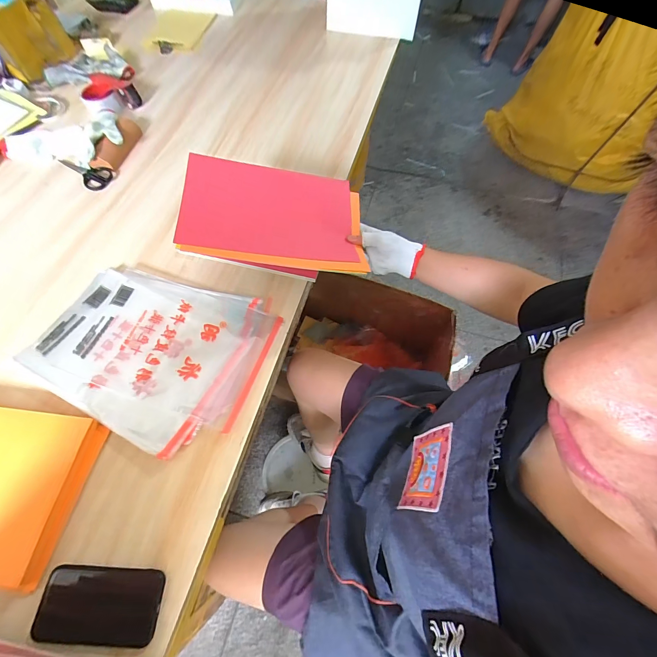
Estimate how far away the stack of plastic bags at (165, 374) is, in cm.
56.3
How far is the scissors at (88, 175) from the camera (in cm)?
78.9
